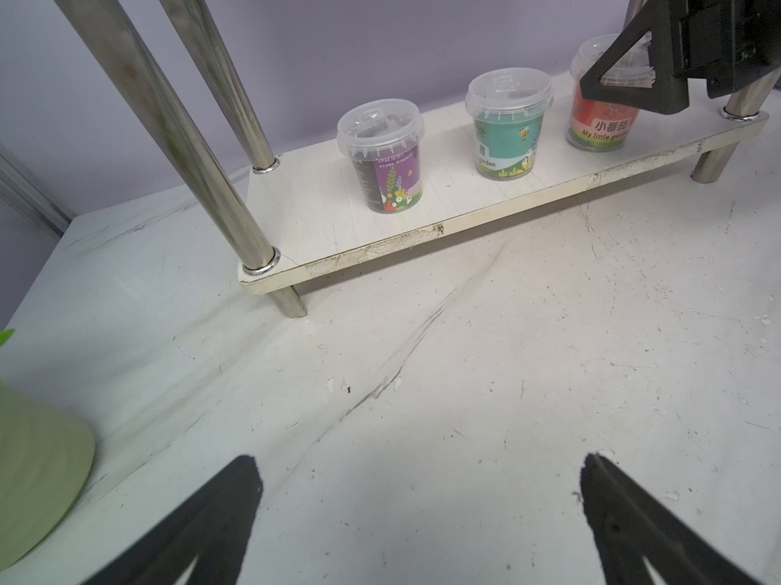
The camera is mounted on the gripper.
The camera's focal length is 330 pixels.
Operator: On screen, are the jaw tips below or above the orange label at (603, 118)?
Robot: Below.
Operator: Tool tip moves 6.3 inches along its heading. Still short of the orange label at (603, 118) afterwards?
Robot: Yes.
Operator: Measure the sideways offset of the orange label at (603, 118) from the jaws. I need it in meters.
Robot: Right 0.154 meters.
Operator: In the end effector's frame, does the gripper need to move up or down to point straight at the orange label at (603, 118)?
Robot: Up.
